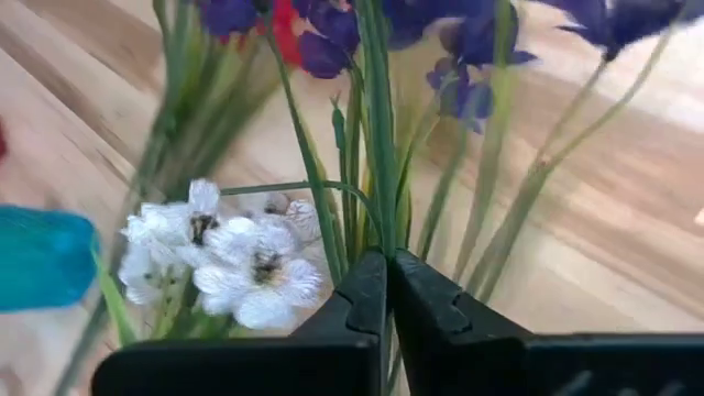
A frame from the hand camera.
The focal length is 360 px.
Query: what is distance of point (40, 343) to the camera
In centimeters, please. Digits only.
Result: 24
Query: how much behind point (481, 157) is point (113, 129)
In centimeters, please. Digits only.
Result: 9
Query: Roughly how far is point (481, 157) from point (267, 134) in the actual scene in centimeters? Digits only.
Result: 12
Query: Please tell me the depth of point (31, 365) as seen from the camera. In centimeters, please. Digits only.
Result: 24
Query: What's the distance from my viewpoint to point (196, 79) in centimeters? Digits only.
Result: 23
